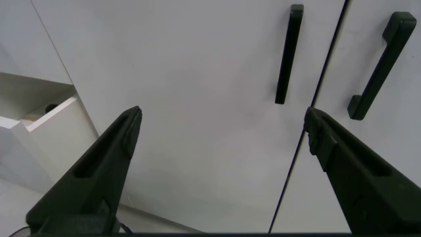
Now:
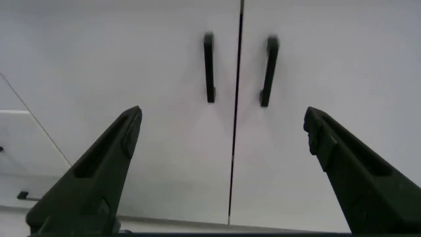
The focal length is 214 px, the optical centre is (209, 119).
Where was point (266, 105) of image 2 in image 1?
[359, 119]
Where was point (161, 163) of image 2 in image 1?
[199, 168]
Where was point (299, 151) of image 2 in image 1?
hidden
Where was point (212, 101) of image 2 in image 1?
[282, 102]
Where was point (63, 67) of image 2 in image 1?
[109, 41]
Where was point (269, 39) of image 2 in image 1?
[394, 17]
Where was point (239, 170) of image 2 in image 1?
[293, 194]
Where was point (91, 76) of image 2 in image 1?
[138, 55]
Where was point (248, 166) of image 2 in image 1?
[307, 191]
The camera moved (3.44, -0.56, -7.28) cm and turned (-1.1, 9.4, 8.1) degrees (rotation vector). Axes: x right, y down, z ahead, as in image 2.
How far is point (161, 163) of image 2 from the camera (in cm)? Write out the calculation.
Same point in image 1: (199, 168)
Lens distortion: small
With the camera's turn undone = (199, 168) rotated by (1.1, -9.4, -8.1) degrees = (170, 168)
Parallax in x = 170 − 161 = 9 px, too small to triangulate
Depth by eye ≈ 47.5 cm
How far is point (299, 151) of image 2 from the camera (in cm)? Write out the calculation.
Same point in image 1: hidden, so can't triangulate
Depth by eye ≈ 40.2 cm
